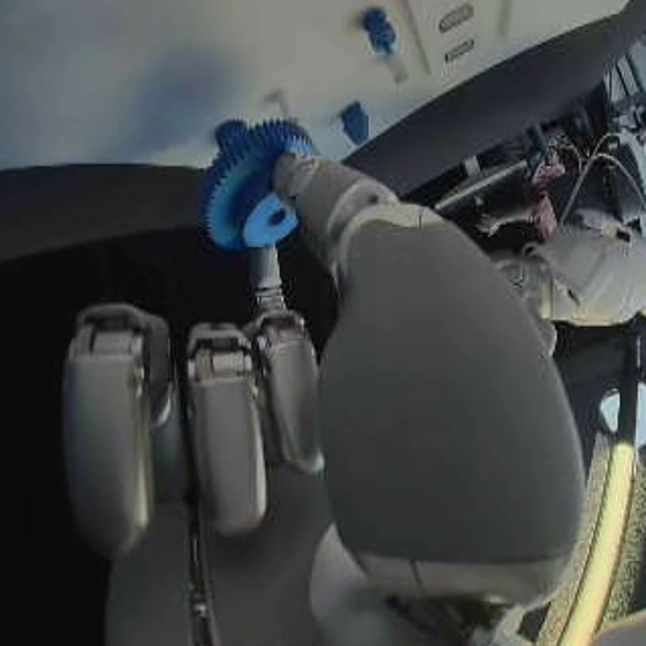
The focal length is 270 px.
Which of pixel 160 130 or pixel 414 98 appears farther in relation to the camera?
pixel 414 98

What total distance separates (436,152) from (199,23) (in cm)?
41.7

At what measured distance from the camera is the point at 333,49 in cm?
12.4

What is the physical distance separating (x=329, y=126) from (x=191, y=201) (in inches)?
5.55

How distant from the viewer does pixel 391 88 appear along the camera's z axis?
0.594 ft

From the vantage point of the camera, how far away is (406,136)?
0.29 m

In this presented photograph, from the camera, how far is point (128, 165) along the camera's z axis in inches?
5.69

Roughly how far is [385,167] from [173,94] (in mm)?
335

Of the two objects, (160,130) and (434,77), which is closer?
(160,130)

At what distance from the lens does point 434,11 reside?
102 mm

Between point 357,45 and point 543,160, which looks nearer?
point 357,45

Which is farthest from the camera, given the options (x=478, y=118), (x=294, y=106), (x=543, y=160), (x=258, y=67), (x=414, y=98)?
(x=543, y=160)

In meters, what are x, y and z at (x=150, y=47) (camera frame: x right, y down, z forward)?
(-0.073, -0.089, 0.077)

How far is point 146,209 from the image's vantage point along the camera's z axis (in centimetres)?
20.5

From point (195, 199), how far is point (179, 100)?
5.24 inches

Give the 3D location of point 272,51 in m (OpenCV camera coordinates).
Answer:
(-0.027, -0.110, 0.111)

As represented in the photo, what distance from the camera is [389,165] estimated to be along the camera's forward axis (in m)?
0.38

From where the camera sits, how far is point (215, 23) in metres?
0.08

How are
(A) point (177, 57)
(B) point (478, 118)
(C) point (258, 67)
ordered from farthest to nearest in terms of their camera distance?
(B) point (478, 118), (C) point (258, 67), (A) point (177, 57)

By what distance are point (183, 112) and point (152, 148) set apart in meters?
0.03

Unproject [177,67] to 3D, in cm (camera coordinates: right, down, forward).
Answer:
(-6.8, -9.2, 9.4)

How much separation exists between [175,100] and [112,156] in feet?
0.16

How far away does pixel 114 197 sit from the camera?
0.17 meters
